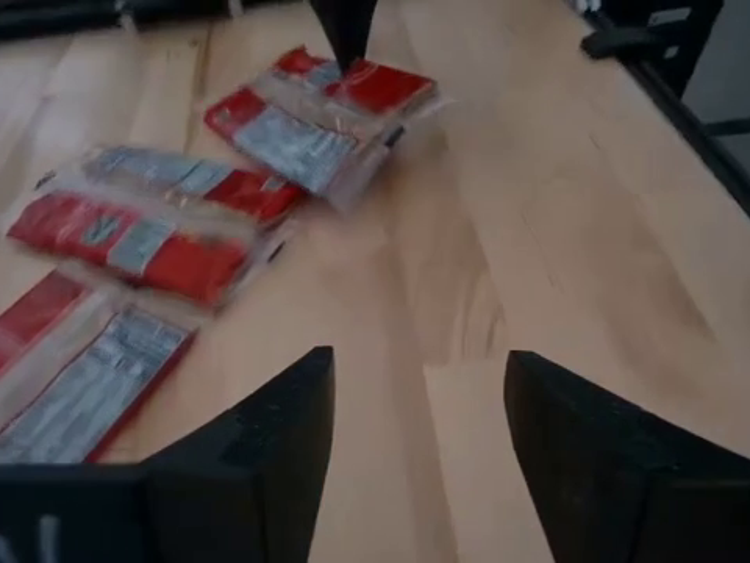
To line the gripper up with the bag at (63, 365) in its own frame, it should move 0.164 m to the left and 0.063 m down.
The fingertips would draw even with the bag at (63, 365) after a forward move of 0.117 m.
